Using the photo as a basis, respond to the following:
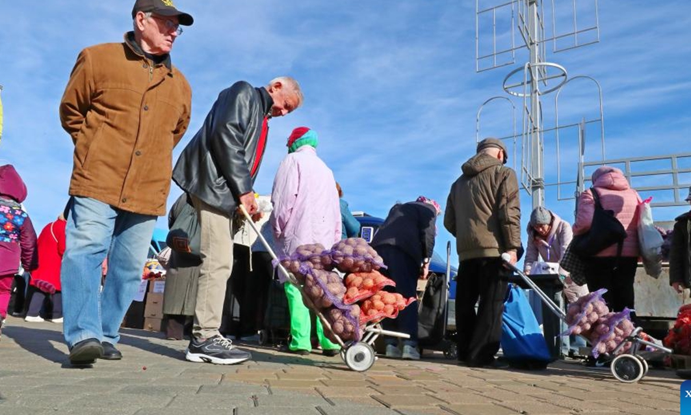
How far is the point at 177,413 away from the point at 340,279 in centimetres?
234

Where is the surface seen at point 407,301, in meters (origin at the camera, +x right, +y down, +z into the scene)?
(0.45, 0.68, 4.74)

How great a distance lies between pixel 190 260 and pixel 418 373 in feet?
11.7

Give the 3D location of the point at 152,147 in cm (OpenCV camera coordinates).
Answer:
(-118, -37, 404)

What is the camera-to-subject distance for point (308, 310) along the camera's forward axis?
5.74m

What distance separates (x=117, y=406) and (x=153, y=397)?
0.25 metres

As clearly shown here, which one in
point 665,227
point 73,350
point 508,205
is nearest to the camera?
point 73,350

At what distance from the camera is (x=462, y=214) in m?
5.74

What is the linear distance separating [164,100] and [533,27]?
15.0 m

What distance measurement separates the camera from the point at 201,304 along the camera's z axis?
4.32 m

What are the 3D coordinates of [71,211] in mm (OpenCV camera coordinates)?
(-1581, 21, 3822)

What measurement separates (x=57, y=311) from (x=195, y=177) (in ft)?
23.9

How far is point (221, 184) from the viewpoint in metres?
4.37

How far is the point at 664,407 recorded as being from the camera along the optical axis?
3030mm

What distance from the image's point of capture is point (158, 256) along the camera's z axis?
995 centimetres

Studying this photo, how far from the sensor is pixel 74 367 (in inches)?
143

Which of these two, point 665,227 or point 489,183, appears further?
point 665,227

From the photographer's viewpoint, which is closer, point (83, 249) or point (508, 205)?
point (83, 249)

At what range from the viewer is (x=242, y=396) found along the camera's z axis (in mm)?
2723

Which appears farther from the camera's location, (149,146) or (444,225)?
(444,225)

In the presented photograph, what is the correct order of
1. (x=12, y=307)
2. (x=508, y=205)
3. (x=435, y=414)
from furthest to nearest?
(x=12, y=307) → (x=508, y=205) → (x=435, y=414)

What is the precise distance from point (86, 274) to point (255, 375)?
44.5 inches

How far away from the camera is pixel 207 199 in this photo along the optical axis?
430 centimetres
